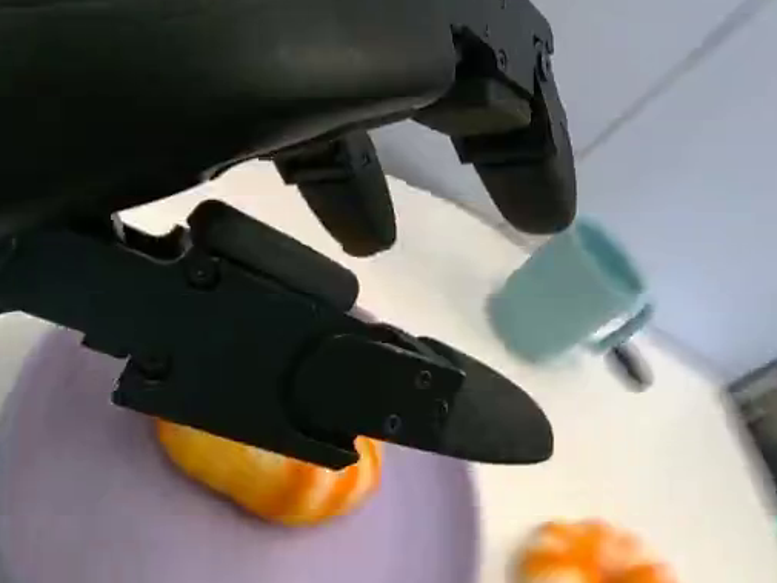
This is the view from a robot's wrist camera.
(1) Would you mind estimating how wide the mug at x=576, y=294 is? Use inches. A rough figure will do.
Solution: About 4 inches
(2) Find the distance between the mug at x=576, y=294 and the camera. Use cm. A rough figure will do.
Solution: About 42 centimeters
